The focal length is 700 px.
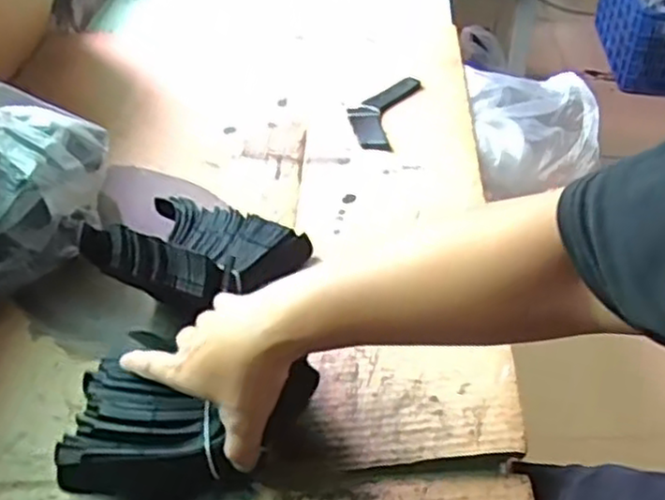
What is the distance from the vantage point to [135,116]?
90.2 cm

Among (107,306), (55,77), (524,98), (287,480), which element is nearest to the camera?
(287,480)

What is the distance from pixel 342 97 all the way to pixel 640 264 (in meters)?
0.630

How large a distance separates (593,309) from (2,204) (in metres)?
0.484

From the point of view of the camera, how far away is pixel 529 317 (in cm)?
38.9

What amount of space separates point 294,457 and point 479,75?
56.0cm

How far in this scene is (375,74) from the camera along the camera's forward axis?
907 mm

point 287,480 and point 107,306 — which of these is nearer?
point 287,480

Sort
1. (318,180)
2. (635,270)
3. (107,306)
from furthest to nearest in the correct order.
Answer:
1. (318,180)
2. (107,306)
3. (635,270)

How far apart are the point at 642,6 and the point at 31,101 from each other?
2115mm

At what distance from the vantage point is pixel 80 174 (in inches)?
26.00

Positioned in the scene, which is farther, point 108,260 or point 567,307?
point 108,260

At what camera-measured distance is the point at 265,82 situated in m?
0.909

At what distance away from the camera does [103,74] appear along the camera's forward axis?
3.182ft

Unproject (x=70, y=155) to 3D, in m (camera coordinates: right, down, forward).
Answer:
(-0.213, -0.079, 0.647)

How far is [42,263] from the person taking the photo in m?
0.685

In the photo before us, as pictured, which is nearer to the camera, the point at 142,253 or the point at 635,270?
the point at 635,270

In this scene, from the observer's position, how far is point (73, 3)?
1134mm

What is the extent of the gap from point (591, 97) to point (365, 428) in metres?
0.584

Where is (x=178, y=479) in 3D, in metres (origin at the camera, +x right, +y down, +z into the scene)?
(-0.104, 0.163, 0.526)

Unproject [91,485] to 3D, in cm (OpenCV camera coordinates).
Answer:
(-15.7, 16.0, 51.3)

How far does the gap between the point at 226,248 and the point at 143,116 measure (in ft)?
0.982

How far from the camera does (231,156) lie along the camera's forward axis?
817mm
